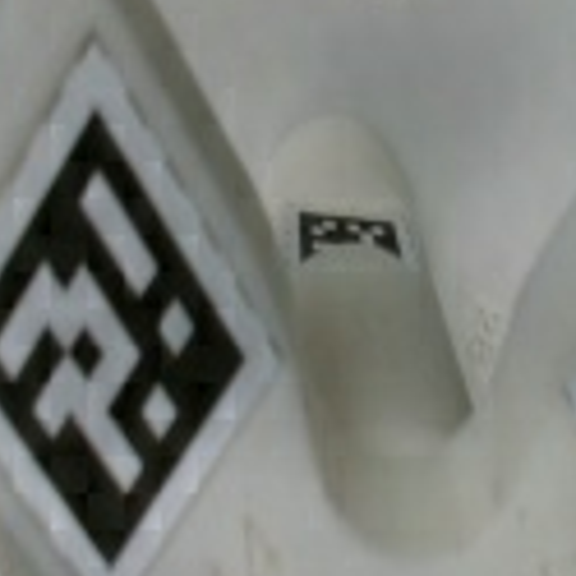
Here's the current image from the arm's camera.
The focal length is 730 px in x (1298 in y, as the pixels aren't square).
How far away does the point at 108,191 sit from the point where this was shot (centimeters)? 7 centimeters.
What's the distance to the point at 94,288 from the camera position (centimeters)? 7 centimeters.
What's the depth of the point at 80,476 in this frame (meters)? 0.08 meters.
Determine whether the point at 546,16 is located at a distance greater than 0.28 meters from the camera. No.
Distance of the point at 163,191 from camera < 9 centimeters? Yes.
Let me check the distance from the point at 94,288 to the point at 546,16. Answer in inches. 5 inches.
